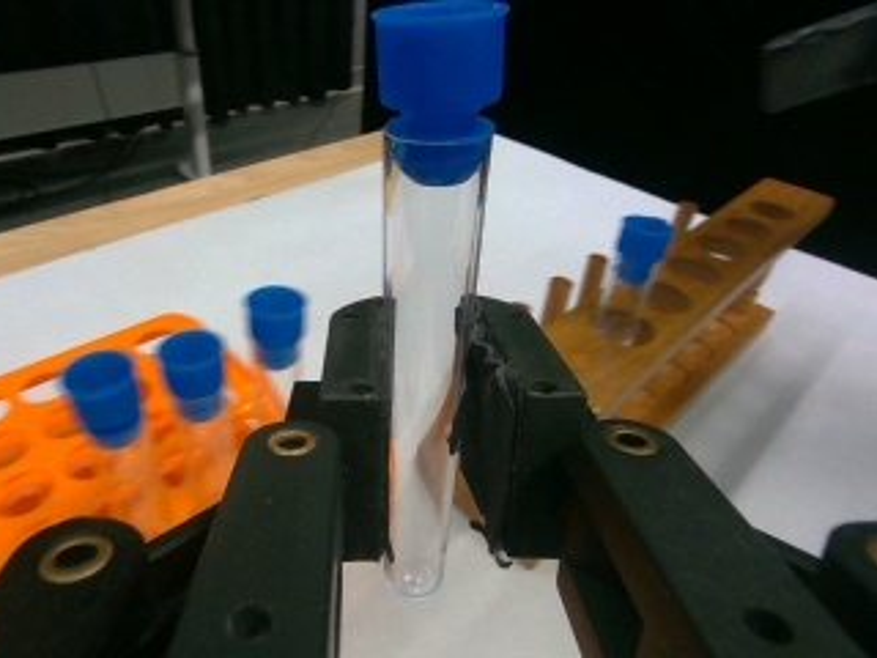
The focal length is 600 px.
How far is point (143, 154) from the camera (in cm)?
203.7
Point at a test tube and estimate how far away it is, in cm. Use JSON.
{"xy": [439, 37], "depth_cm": 5.6}
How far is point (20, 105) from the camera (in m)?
1.492
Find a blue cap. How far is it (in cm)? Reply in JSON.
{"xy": [102, 387], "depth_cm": 13.1}
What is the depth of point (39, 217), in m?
1.668
